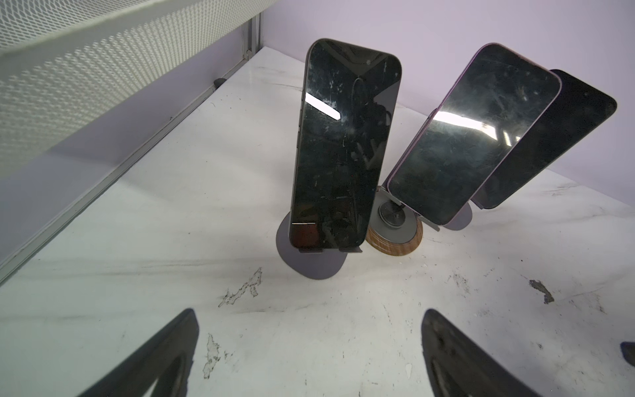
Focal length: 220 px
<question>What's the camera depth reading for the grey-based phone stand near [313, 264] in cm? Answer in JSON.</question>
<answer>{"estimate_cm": 24}</answer>
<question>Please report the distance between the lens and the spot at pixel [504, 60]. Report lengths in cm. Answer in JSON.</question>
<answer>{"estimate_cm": 19}</answer>
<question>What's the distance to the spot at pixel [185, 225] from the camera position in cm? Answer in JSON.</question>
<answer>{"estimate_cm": 24}</answer>
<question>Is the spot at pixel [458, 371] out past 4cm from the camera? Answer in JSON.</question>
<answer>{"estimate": true}</answer>
